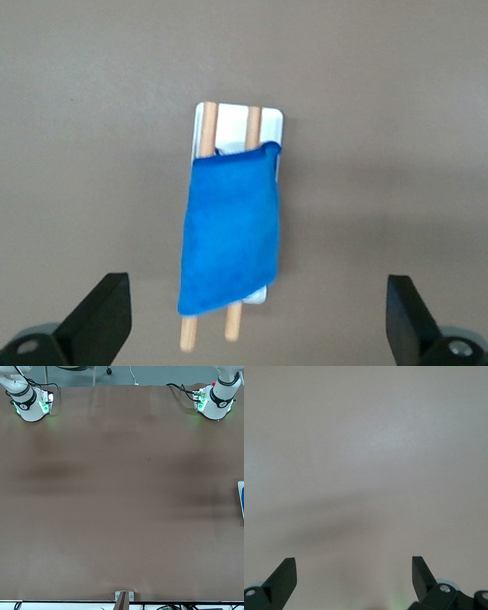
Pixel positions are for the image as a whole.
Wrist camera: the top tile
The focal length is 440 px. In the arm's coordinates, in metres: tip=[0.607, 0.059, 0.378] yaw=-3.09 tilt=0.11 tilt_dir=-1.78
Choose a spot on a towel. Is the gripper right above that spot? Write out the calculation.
Towel: at (229, 227)
Going straight down, the gripper lands at: (268, 202)
Gap right in the picture: about -0.038 m
Gap up in the picture: about -0.020 m
Picture right, in the arm's axes = (cos(yaw), sin(yaw)) = (cos(-3.09), sin(-3.09)) = (-0.999, -0.052)
Picture up, in the arm's axes = (-sin(yaw), cos(yaw)) = (0.052, -0.999)
Move = gap right * picture right + gap up * picture up = -0.038 * (-0.999, -0.052) + (-0.020) * (0.052, -0.999) = (0.037, 0.022) m
Goal = tip + move = (0.607, 0.059) + (0.037, 0.022) = (0.644, 0.081) m
Distance to move = sqrt(0.037^2 + 0.022^2) = 0.043 m
Lined up (within 0.02 m)? 0.043 >= 0.02, so no
